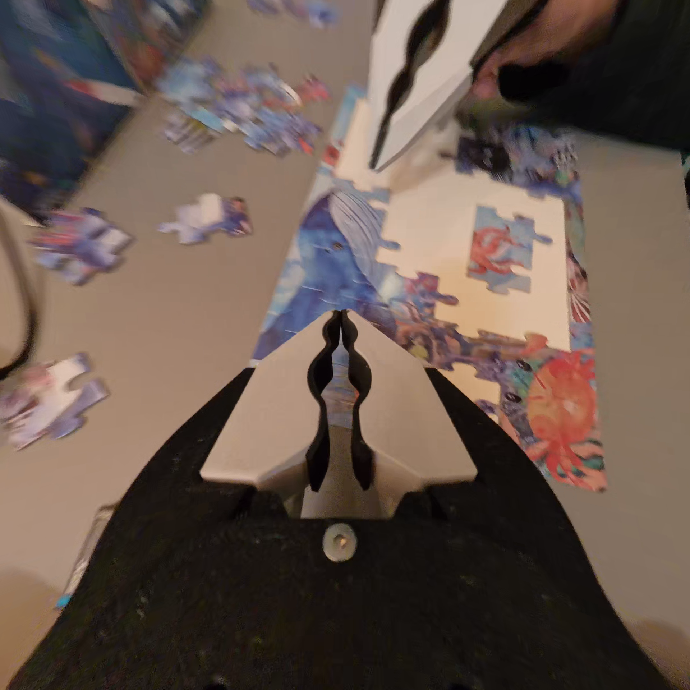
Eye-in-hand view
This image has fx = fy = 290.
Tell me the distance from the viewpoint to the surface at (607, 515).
16.1 cm

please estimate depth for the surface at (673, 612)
14.7 cm

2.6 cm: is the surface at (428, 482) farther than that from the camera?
Yes

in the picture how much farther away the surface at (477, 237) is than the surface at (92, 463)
6.8 cm

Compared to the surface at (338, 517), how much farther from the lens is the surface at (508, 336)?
4.2 cm

